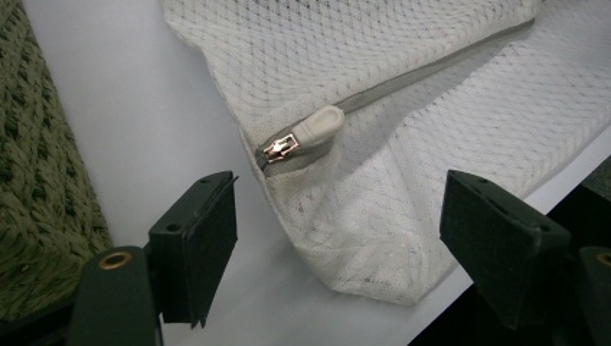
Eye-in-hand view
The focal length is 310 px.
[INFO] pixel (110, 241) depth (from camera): 132 millimeters
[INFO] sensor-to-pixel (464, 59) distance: 187 millimeters
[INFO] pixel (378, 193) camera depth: 144 millimeters
